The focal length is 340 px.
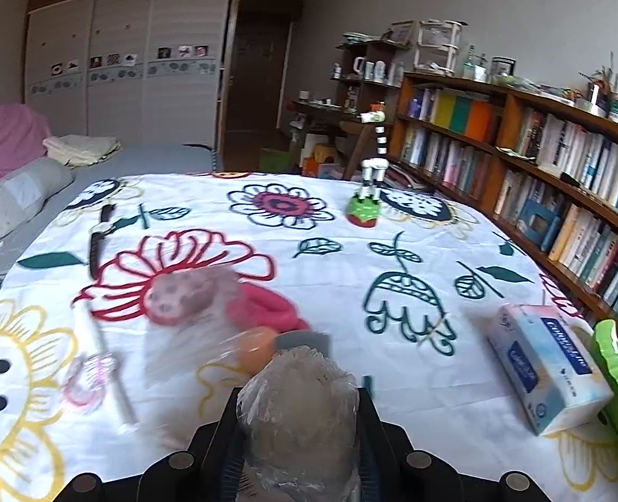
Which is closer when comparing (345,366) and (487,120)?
(345,366)

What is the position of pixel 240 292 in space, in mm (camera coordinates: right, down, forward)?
(-52, 31, 252)

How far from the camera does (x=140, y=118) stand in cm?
302.5

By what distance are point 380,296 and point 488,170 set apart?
43.10 inches

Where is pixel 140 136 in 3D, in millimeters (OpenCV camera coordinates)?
(-1747, -1276, 3103)

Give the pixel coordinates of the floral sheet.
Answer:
(1, 416)

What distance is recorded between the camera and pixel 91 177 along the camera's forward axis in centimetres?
153.9

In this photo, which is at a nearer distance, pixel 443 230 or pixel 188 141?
pixel 443 230

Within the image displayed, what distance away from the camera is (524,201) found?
3.485 ft

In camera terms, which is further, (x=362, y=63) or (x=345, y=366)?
(x=362, y=63)

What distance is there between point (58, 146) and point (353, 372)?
2343mm

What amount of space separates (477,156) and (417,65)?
67.4 centimetres

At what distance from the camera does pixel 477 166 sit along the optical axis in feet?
4.246

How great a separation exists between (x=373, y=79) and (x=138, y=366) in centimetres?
230.9

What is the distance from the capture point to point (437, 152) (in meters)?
1.555

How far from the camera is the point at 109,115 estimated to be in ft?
9.521

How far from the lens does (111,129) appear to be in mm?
2972

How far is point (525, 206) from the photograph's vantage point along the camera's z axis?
1.056 m
